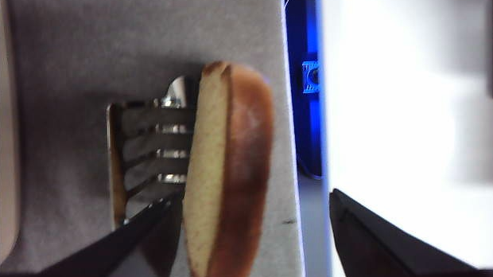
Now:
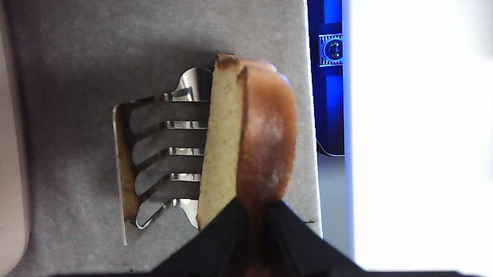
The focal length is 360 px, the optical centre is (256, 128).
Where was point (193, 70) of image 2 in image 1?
[182, 80]
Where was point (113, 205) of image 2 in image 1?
[101, 205]
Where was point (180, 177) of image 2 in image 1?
[166, 178]
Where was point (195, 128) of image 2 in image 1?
[182, 132]
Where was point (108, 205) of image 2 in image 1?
[96, 205]
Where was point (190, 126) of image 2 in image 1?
[177, 130]
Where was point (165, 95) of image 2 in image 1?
[155, 101]
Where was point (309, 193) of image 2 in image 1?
[286, 194]
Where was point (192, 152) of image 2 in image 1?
[178, 154]
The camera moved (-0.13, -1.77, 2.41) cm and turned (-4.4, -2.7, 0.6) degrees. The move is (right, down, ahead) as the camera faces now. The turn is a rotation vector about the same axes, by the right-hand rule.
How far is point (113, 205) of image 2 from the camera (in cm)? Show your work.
In image 1: (101, 205)
Lens distortion: small
With the camera's turn undone = (101, 205) rotated by (4.4, 2.7, -0.6) degrees = (123, 177)
Disparity in y = 177 − 205 = -28 px
Pixels from centre = 177 − 128 = 49 px
Depth = (focal length × move down − pixels from centre × move ahead) / disparity = (360 × (-1.77) − 49 × 2.41) / (-28) = (-637.2 − 118.09) / (-28) = -755.29 / (-28) = 27.0 cm
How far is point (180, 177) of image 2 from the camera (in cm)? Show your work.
In image 1: (166, 178)
Lens distortion: small
With the camera's turn undone = (166, 178) rotated by (4.4, 2.7, -0.6) degrees = (185, 151)
Disparity in y = 151 − 177 = -26 px
Pixels from centre = 151 − 128 = 23 px
Depth = (focal length × move down − pixels from centre × move ahead) / disparity = (360 × (-1.77) − 23 × 2.41) / (-26) = (-637.2 − 55.43) / (-26) = -692.63 / (-26) = 26.6 cm
